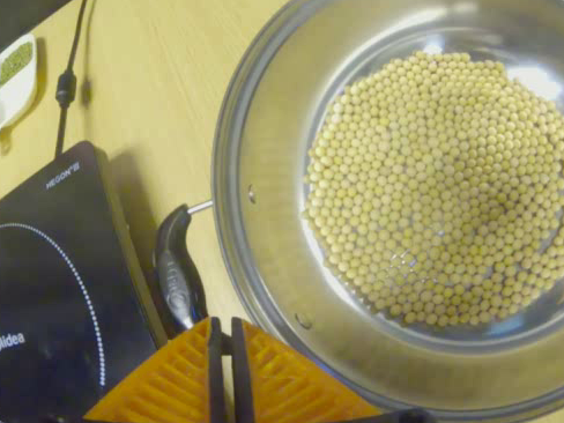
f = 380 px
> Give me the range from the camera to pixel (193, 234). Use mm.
Approx. 243 mm.
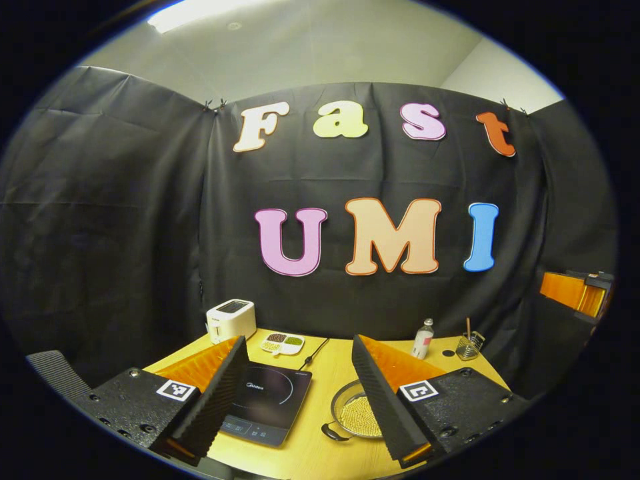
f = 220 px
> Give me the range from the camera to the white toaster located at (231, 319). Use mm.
Approx. 640 mm.
